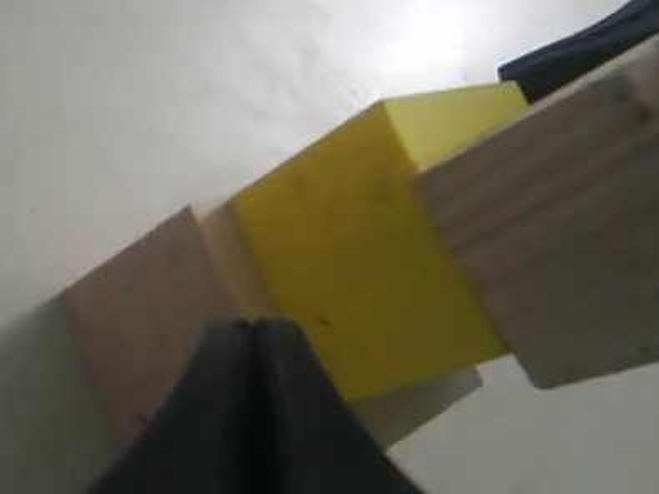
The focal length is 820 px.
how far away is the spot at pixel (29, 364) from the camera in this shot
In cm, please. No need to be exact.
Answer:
25
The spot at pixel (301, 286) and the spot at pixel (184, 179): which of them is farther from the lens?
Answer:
spot at pixel (184, 179)
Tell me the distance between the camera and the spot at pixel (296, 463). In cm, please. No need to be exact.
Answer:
8
